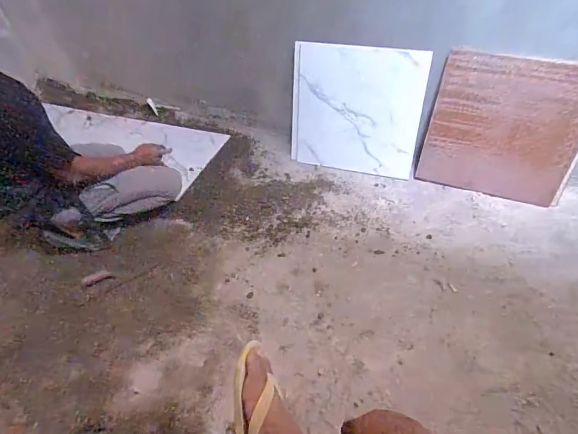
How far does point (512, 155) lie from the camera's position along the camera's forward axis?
4.067 ft

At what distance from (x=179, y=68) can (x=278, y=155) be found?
0.694 meters

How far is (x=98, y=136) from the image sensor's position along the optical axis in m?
1.712

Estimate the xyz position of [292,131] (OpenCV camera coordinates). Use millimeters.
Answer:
(15, -349, 1557)

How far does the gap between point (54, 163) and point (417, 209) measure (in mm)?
1178

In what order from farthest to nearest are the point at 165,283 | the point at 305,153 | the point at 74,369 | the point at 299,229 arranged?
the point at 305,153, the point at 299,229, the point at 165,283, the point at 74,369

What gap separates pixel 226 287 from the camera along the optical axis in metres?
1.218

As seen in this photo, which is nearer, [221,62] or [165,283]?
[165,283]

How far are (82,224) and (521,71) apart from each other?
1.431m

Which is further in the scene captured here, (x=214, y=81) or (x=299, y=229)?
(x=214, y=81)

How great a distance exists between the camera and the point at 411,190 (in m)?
1.412

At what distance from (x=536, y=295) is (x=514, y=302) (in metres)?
0.056

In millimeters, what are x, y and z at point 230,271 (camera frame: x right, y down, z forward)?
(-192, 179, 1254)

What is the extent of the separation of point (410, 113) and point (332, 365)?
0.883m

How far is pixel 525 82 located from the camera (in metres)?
1.134

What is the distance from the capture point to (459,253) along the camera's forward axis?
3.924 ft

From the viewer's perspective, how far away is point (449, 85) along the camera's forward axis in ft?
4.046

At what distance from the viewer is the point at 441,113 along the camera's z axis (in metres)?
1.280

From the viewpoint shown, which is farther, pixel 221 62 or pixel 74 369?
pixel 221 62

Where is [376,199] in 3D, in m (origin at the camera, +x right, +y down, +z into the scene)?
(0.326, -0.066, 1.407)

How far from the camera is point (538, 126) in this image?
1163 mm

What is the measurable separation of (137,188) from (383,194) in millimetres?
878

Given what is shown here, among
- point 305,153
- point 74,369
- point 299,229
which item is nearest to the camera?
point 74,369
